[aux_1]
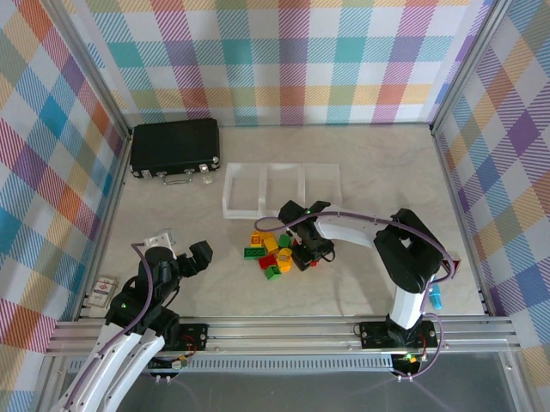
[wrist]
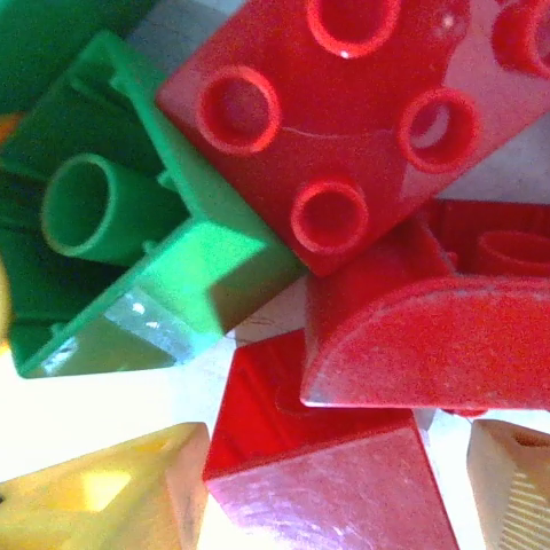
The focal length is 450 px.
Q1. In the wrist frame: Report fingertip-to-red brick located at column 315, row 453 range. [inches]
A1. 1.2

